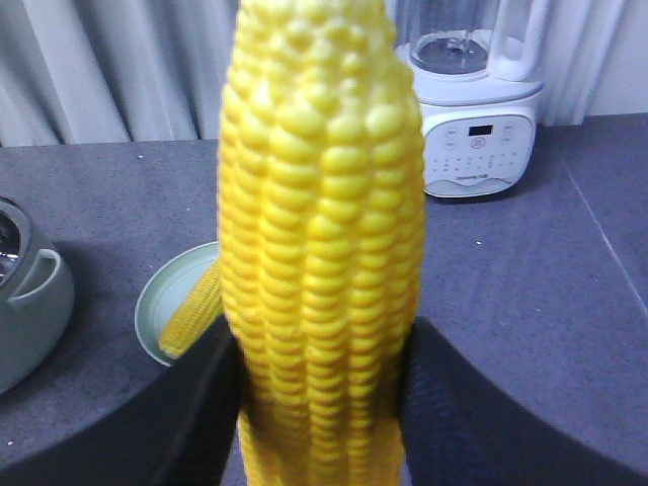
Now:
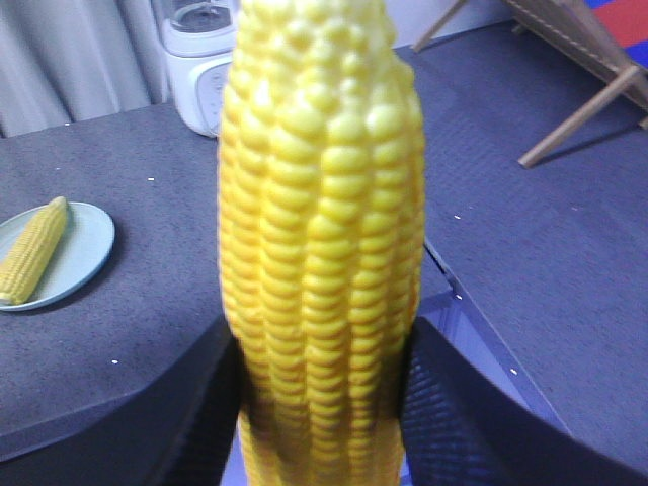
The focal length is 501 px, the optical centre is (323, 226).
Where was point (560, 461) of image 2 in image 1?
on the gripper
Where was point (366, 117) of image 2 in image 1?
moved
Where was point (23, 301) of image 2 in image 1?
hidden
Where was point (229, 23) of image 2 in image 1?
[483, 67]
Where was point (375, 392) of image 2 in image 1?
on the gripper
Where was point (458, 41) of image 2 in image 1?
out of view
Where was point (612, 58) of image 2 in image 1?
out of view
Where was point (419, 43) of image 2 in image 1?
out of view
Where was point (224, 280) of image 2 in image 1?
moved
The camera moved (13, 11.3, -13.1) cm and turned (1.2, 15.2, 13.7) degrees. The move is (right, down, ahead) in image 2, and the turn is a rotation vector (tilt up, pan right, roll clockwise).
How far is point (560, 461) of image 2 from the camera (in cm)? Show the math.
In image 1: it moves with the camera, so can't triangulate
Estimated depth ≈ 6.5 cm
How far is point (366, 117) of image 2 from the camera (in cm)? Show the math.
In image 1: it moved, so can't triangulate
Estimated depth ≈ 7.6 cm
